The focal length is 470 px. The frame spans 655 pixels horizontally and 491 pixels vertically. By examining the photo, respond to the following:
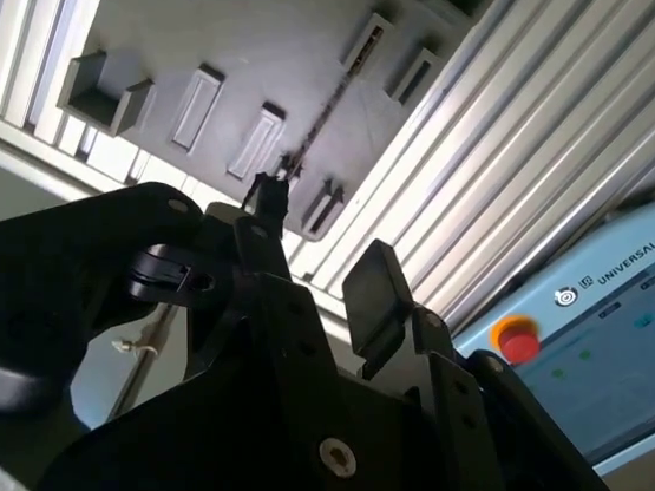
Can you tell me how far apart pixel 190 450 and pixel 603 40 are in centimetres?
35.3

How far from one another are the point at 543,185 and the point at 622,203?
0.210 feet

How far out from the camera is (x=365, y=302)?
14.0cm

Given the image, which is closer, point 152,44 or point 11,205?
point 152,44

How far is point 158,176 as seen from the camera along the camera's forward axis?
34.8 centimetres

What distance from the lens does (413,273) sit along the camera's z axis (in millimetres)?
390

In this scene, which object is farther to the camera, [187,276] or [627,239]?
[627,239]

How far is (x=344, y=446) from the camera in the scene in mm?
65

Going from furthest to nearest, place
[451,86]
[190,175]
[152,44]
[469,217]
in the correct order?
[469,217]
[190,175]
[451,86]
[152,44]

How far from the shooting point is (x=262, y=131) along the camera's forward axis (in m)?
0.320

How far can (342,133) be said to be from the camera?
12.85 inches

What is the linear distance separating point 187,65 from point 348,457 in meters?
0.297

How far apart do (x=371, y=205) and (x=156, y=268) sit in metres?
0.276

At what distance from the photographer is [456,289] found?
397mm

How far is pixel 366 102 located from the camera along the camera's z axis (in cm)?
31.7

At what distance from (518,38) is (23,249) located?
32.0 centimetres

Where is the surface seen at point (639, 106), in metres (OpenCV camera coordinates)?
(0.213, -0.095, 0.328)

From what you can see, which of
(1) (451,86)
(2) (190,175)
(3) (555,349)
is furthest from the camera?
(3) (555,349)

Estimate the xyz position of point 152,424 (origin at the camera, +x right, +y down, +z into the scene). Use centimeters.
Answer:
(-2.4, 2.4, 6.2)

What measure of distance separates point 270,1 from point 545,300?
0.290m

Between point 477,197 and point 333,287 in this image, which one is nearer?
point 477,197

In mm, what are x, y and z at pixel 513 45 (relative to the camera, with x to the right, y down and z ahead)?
(121, -130, 308)

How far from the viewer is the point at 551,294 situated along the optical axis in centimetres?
36.1
